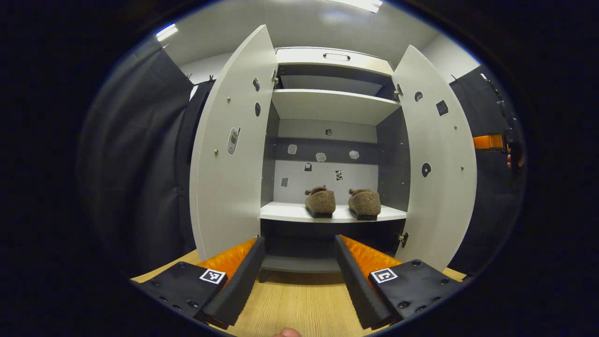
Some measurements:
Of the spot at pixel x=294, y=84 and the spot at pixel x=172, y=162, the more distant from the viewpoint is the spot at pixel x=172, y=162.
Weighing the spot at pixel x=220, y=259 against the spot at pixel x=274, y=83 for camera distance, the nearer is the spot at pixel x=220, y=259.
The distance between the lens and the spot at pixel x=370, y=269 is 0.075 m.
When the spot at pixel x=405, y=208 and the spot at pixel x=239, y=119 are compared by distance to the camera, the closer is the spot at pixel x=239, y=119.
